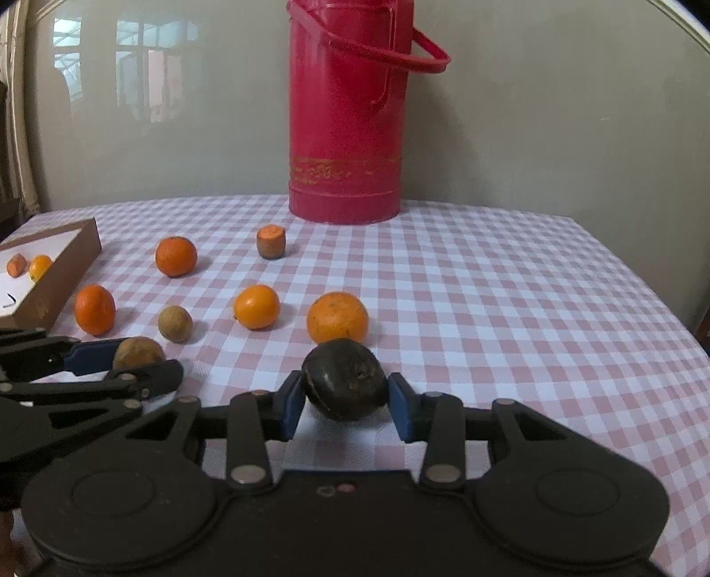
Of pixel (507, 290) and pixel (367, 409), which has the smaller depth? Pixel (367, 409).
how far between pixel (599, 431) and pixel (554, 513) Looks like 6.7 inches.
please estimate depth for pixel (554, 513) Depth: 1.6 inches.
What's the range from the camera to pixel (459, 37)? That's 14.1 inches.
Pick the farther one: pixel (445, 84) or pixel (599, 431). It would be pixel (445, 84).
